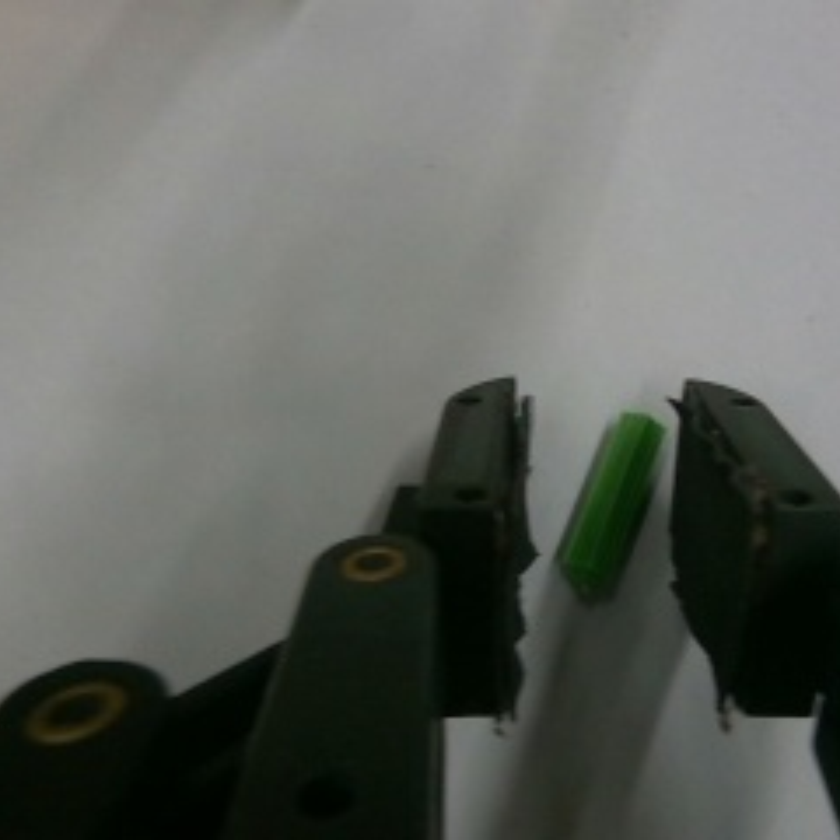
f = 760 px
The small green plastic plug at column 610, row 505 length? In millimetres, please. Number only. 28
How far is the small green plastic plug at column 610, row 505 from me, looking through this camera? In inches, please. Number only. 4
